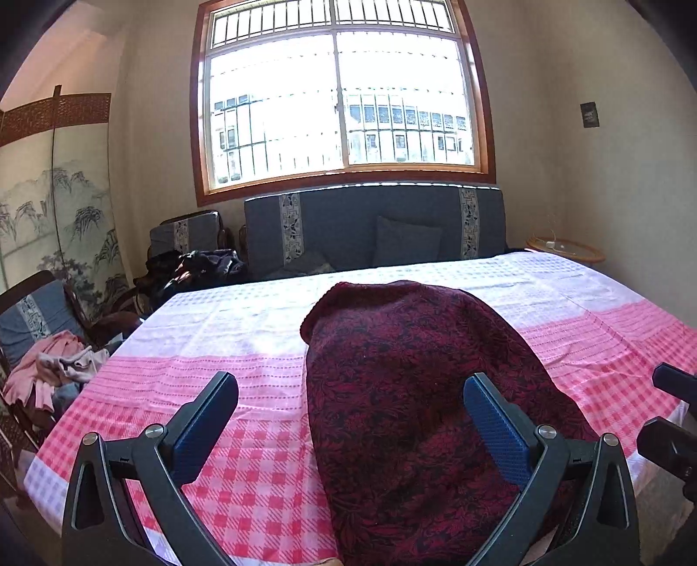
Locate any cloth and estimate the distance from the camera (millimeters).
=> column 418, row 392, 199 mm
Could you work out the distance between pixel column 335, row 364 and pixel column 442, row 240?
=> ~1306 mm
